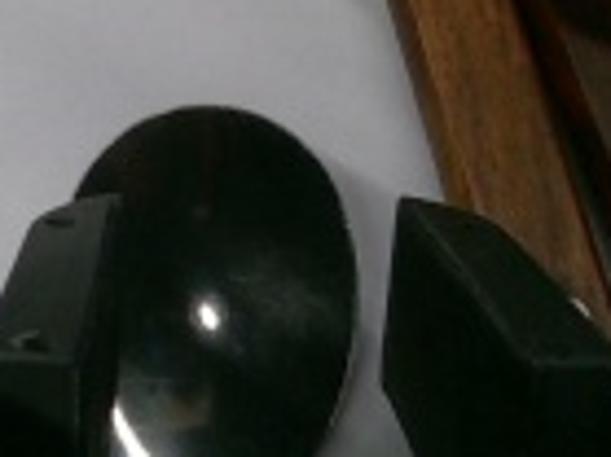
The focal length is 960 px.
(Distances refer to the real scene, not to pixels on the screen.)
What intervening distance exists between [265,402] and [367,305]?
2.0 centimetres

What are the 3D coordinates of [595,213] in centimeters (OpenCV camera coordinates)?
(3.5, -0.2, 12.3)

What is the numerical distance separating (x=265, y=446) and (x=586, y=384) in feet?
0.116

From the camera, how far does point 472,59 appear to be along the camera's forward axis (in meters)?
0.127

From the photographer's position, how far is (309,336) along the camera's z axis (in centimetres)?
9.7

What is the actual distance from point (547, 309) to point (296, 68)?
0.068 m

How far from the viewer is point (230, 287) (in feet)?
0.315

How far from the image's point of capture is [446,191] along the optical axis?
125mm

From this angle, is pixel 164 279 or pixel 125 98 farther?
pixel 125 98

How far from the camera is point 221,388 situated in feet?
0.311

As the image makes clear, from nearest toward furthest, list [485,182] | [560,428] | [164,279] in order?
[560,428] → [164,279] → [485,182]

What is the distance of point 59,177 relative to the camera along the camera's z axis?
0.131 meters

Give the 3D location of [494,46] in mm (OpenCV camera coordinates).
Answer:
(24, -24, 128)

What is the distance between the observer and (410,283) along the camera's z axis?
0.309ft

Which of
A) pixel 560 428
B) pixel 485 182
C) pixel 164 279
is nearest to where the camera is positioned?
pixel 560 428

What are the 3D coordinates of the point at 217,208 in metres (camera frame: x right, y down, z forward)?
(-0.009, -0.002, 0.097)

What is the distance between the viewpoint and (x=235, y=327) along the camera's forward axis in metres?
0.095

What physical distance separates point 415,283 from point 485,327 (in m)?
0.015

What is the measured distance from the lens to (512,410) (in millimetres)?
75

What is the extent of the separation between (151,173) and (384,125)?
45 millimetres

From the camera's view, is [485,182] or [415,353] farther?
[485,182]

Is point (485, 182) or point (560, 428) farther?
point (485, 182)
